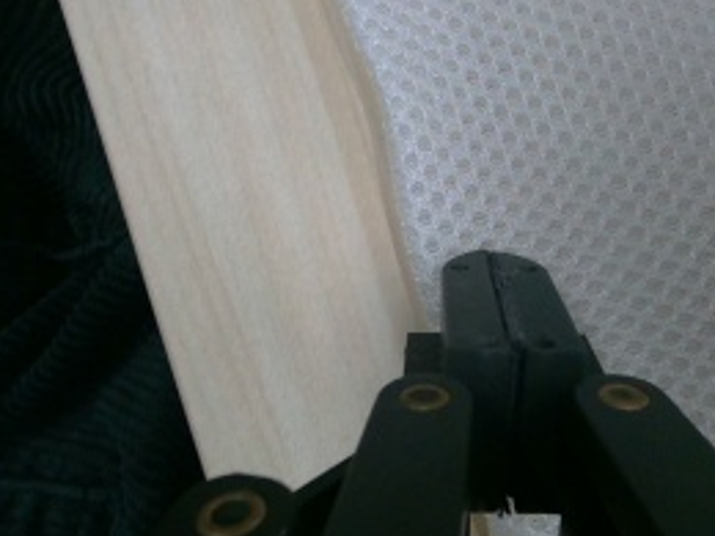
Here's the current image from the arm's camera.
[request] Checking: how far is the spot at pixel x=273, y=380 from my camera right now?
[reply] It's about 11.7 cm away.
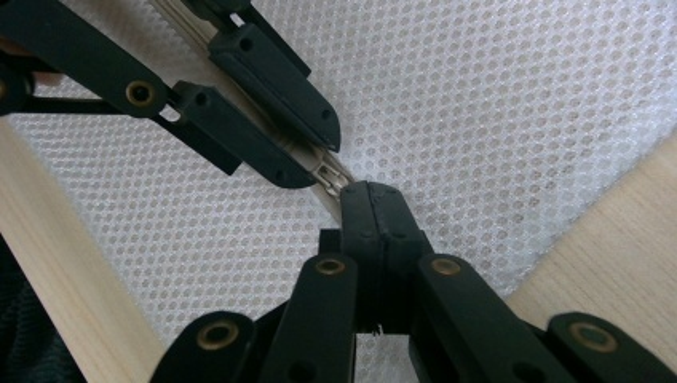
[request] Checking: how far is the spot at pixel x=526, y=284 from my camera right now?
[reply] It's about 10.3 cm away.
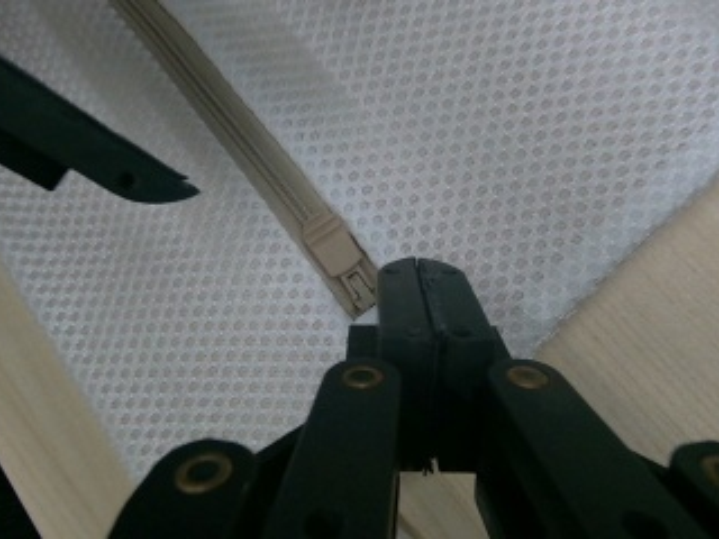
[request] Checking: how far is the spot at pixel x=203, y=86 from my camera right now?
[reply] It's about 14.6 cm away.
